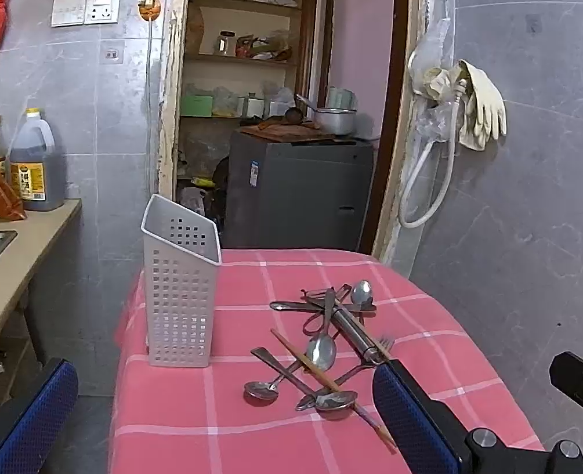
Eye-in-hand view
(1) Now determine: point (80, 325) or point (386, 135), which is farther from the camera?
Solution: point (386, 135)
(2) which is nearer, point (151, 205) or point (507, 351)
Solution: point (151, 205)
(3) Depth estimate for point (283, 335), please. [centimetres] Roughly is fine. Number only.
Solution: 47
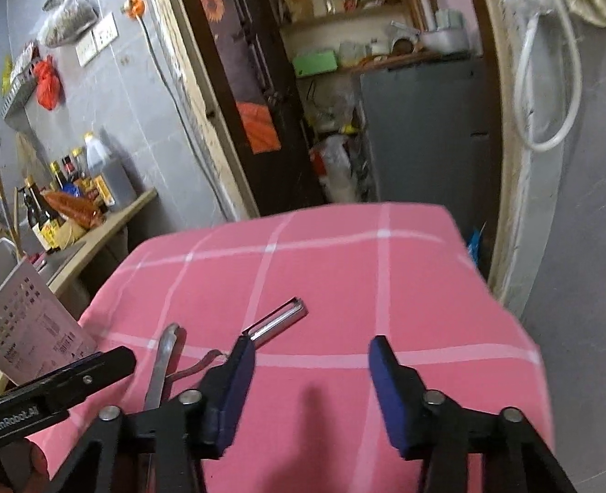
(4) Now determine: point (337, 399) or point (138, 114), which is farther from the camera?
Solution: point (138, 114)
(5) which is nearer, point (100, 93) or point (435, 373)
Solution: point (435, 373)
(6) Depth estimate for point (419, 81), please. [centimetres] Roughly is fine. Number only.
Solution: 75
